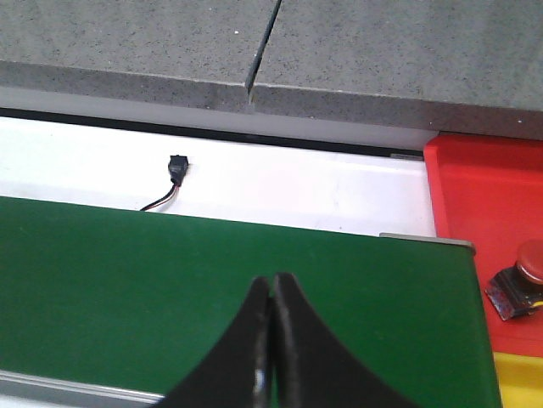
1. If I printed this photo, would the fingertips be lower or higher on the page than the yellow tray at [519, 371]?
Higher.
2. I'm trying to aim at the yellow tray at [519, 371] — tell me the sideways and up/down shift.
19.4 cm to the right, 17.8 cm down.
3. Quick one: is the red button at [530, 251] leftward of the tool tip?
No.
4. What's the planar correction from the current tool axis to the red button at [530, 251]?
20.7 cm to the right, 9.2 cm down.
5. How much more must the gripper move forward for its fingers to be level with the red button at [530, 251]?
20.7 cm.
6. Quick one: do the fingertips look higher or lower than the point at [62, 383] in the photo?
Higher.
